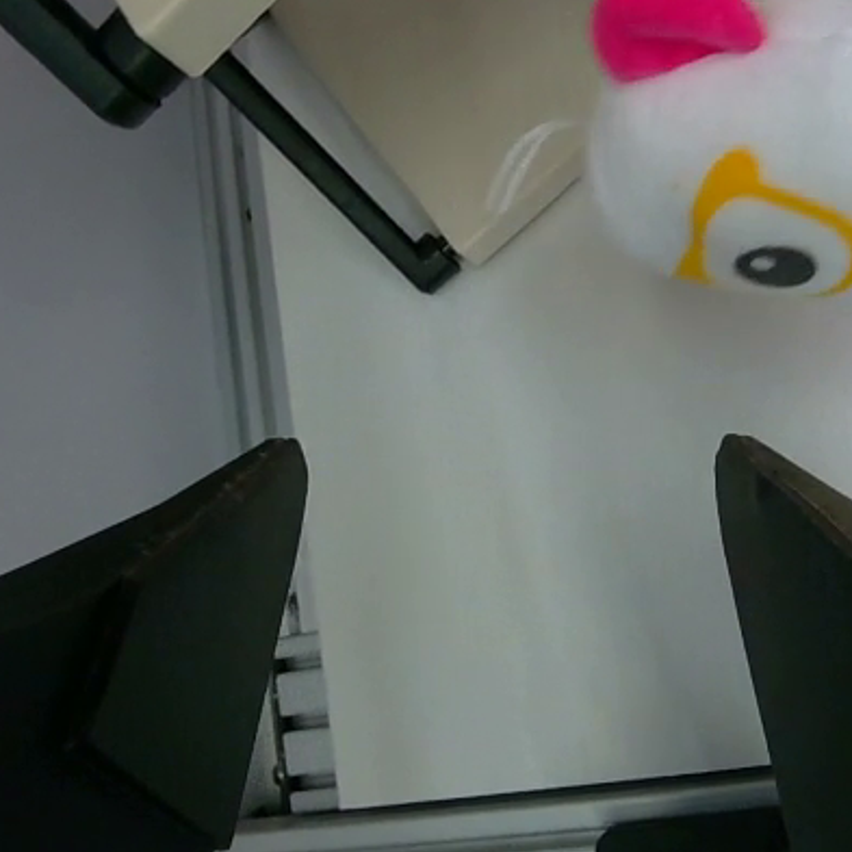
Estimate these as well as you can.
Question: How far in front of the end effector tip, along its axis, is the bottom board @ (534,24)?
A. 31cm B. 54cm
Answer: A.

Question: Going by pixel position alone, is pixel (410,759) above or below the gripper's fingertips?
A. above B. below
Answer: B.

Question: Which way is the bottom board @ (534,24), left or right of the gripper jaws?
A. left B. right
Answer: B.

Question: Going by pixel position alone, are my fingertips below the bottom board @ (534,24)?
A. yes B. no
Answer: A.

